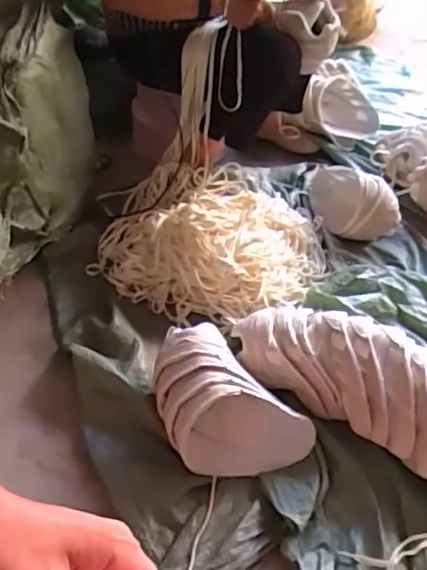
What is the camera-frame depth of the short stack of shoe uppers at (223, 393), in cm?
89.6
